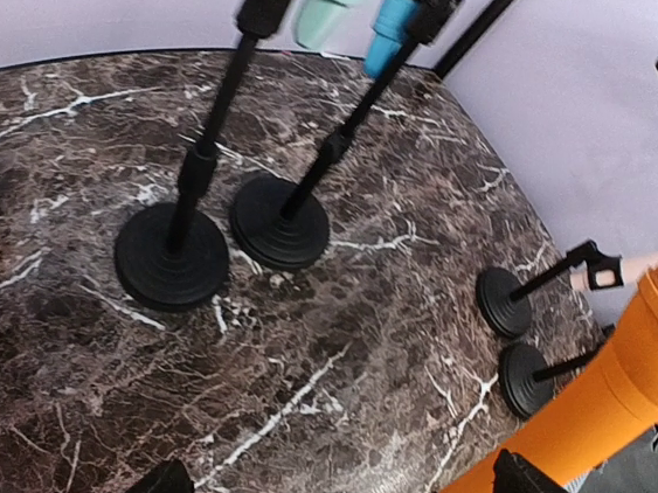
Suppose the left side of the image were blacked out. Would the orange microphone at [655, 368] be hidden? No.
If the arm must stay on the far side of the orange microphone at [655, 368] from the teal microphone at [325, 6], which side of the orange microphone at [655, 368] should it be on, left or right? Right.
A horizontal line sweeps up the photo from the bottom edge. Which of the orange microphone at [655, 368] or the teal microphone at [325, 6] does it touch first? The orange microphone.
